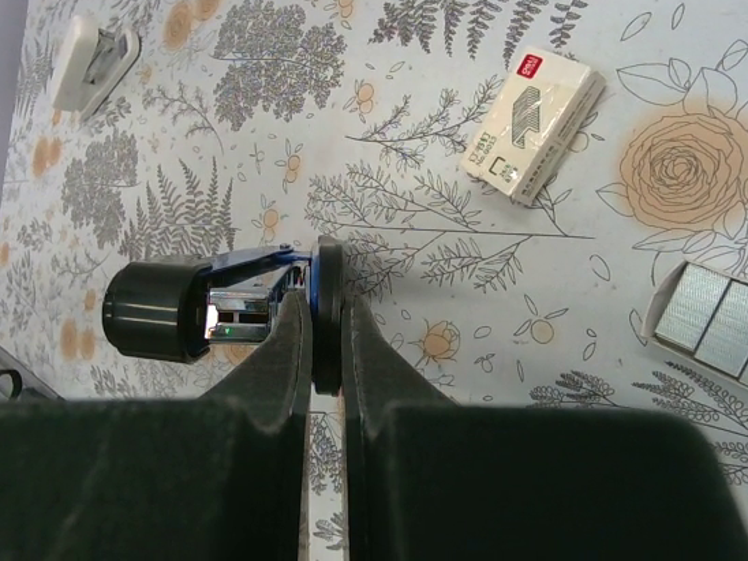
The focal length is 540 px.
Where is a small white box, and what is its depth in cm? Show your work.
Pixel: (546, 97)
Edge pixels: (493, 185), (567, 59)
Size in the image = sqrt((567 - 493)**2 + (185 - 59)**2) = 146 px
True size ~ 5.2 cm
Distance from the camera = focal length * true size / size in the image = 540 * 5.2 / 146 = 19.2 cm
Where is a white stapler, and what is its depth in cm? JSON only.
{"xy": [94, 59], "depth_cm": 44.5}
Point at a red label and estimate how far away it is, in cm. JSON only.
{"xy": [531, 63], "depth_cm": 20.4}
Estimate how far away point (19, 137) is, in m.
0.643
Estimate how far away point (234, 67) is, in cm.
36.1
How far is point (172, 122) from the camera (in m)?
0.408
